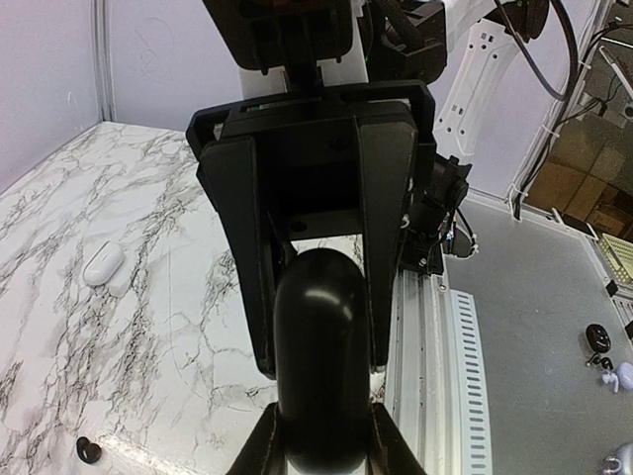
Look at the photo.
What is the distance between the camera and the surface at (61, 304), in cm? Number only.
30.9
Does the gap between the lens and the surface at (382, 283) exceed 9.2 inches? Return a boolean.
false
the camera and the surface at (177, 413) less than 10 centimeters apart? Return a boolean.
false
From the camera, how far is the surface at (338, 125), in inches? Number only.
4.4
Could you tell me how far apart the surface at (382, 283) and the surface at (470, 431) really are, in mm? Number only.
305
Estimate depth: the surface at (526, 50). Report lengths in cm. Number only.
30.4
